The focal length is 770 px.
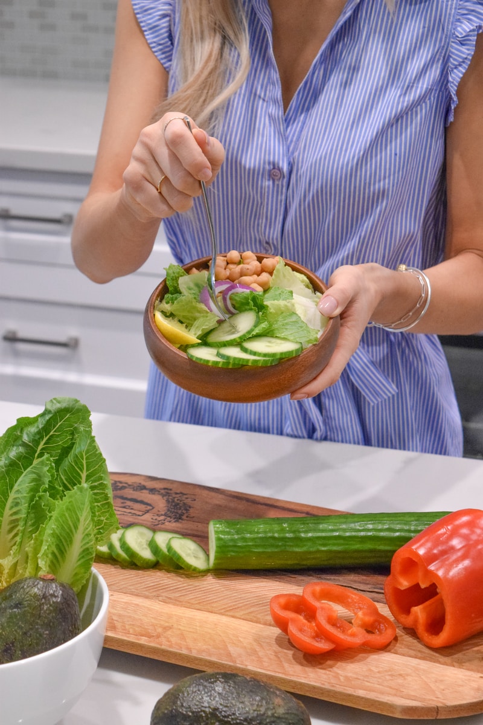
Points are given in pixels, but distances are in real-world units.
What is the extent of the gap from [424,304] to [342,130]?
30 cm

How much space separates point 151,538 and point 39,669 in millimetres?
415

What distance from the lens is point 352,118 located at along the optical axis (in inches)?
46.5

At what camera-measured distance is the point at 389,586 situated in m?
0.85

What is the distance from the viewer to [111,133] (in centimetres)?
125

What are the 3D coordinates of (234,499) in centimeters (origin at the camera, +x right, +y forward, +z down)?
(-1, 107, 19)

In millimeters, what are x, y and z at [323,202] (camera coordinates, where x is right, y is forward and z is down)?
(128, 1200, -251)

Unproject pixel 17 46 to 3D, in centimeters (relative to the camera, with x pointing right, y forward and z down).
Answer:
(-83, 285, -117)

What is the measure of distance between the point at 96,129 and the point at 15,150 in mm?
315

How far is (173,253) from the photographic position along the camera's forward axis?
135cm

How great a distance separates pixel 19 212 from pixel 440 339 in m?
1.19

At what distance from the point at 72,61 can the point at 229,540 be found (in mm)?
2393

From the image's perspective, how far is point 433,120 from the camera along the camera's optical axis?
3.86ft

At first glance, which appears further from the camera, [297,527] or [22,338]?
[22,338]

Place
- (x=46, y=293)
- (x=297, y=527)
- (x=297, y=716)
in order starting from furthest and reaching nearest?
(x=46, y=293) → (x=297, y=527) → (x=297, y=716)

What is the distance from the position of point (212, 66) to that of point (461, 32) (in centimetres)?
37

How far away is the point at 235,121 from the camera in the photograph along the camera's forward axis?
1.20 m

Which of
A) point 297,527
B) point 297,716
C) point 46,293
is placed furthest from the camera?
point 46,293

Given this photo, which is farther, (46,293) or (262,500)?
(46,293)

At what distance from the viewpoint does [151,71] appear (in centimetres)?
126

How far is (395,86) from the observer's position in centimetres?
117

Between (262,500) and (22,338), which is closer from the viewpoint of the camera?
(262,500)

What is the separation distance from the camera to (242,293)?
0.91 m
